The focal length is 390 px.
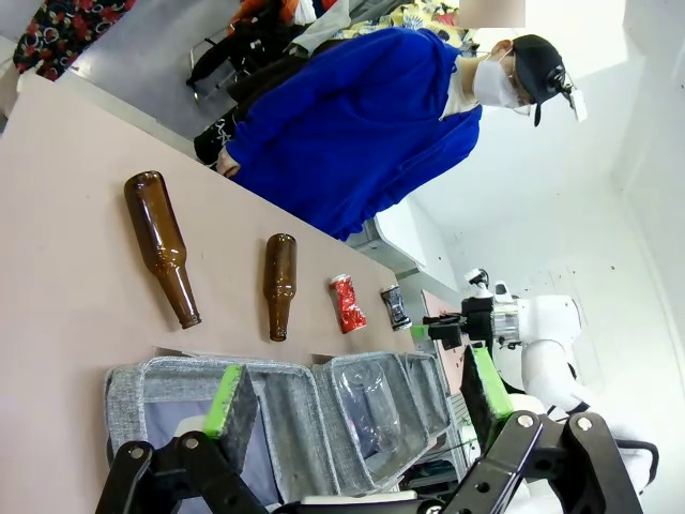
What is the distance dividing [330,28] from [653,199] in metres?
2.83

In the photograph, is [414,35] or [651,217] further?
[651,217]

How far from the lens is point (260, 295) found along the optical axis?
0.62 meters

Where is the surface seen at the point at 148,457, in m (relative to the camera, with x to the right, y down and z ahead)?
(-0.051, 0.051, 0.083)

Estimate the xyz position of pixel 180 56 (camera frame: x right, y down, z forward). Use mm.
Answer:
(-968, -1219, 1926)

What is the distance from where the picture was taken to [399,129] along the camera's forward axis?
0.85 m

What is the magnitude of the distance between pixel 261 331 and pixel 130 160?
1.058 ft

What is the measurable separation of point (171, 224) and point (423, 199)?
283.7 centimetres

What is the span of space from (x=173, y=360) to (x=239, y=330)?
0.692 ft

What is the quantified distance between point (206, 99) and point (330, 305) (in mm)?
1809

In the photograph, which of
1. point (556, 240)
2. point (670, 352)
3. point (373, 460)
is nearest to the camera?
point (373, 460)

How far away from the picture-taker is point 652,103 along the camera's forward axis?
175.1 cm

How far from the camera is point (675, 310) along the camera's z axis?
96.44 inches

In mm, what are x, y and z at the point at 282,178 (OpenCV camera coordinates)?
(-153, -207, 928)

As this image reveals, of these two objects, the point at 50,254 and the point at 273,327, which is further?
the point at 273,327

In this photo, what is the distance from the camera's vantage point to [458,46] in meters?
1.17

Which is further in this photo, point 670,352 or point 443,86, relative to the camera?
point 670,352

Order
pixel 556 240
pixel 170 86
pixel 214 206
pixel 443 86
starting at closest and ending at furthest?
pixel 214 206
pixel 443 86
pixel 170 86
pixel 556 240

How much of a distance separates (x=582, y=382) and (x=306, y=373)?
10.467ft

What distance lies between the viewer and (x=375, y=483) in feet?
1.68

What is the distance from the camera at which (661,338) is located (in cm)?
246.0

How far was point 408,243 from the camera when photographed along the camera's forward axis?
173.0 centimetres

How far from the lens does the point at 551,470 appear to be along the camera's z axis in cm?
8.8
